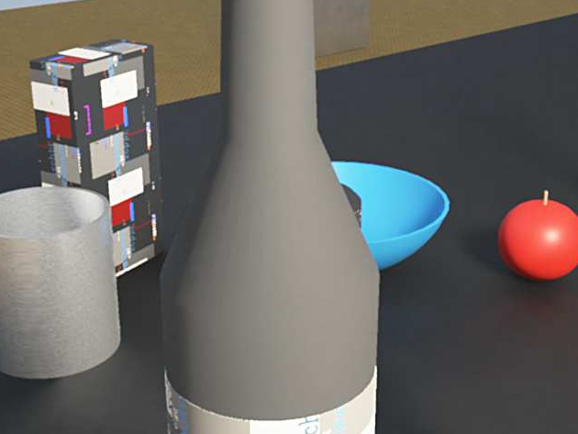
estimated 3D distance, pixel (x=111, y=131) to the box at (x=105, y=137)	0.8 cm
pixel (x=371, y=159) or pixel (x=115, y=182) nearer camera	pixel (x=115, y=182)
the box at (x=105, y=137) range from camera	71.7 cm
measured depth of pixel (x=181, y=210)	89.1 cm
farther item, pixel (x=31, y=172) vs pixel (x=275, y=8)	pixel (x=31, y=172)
d(pixel (x=181, y=210), pixel (x=115, y=182))	15.9 cm
sensor-to-pixel (x=456, y=359) distance	64.5 cm
